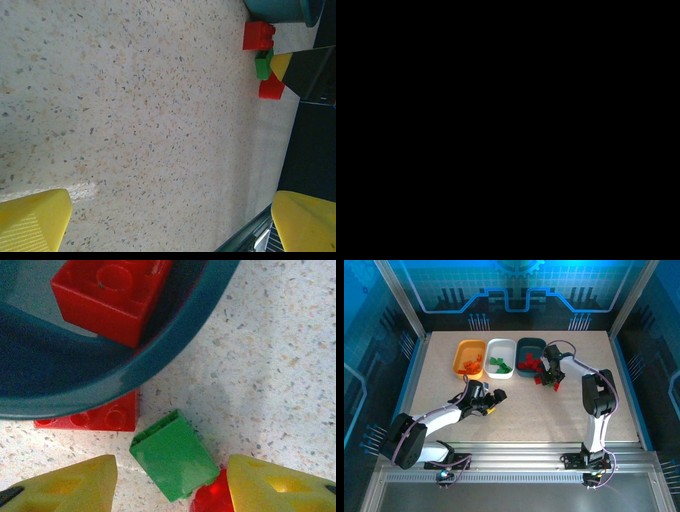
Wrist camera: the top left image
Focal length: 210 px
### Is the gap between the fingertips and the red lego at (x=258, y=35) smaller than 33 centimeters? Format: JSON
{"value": true}

